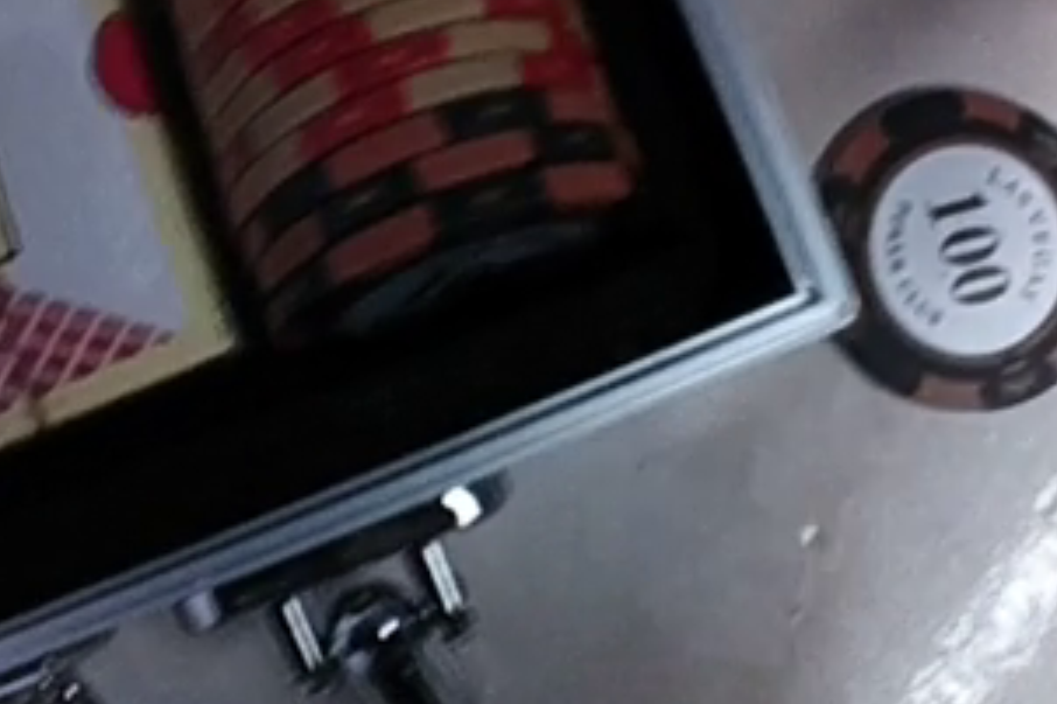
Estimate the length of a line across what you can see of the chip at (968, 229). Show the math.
Actual size ≈ 4.1 cm
Edges: (947, 88), (995, 407)
Apparent size = √((995 − 947)² + (407 − 88)²) = 323 px
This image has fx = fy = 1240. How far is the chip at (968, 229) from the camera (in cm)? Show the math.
Distance from the camera = focal length × actual size ÷ apparent size = 1240 × 4.1 ÷ 323 = 15.7 cm
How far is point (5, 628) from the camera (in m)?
0.112
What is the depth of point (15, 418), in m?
0.120
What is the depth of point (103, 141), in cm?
12.0
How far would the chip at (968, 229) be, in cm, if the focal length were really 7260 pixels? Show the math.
Distance from the camera = focal length × actual size ÷ apparent size = 7260 × 4.1 ÷ 323 = 92.2 cm
